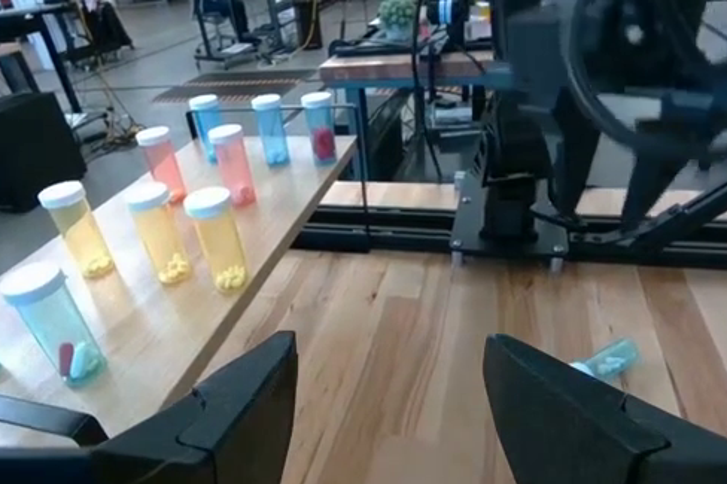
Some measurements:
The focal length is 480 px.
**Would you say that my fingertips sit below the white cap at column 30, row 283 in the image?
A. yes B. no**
A

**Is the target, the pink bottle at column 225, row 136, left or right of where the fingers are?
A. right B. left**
B

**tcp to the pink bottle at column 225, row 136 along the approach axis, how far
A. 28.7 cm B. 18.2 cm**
A

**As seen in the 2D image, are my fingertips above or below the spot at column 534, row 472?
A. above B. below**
A

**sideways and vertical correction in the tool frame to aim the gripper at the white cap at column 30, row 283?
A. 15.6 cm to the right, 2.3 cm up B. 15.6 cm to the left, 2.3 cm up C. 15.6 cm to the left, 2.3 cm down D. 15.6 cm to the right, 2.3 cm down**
C

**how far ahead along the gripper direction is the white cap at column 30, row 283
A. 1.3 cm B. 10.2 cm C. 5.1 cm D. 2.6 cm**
B

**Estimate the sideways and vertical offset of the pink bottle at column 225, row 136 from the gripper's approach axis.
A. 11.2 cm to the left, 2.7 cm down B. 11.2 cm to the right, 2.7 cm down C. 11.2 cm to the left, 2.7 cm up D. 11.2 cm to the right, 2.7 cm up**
C

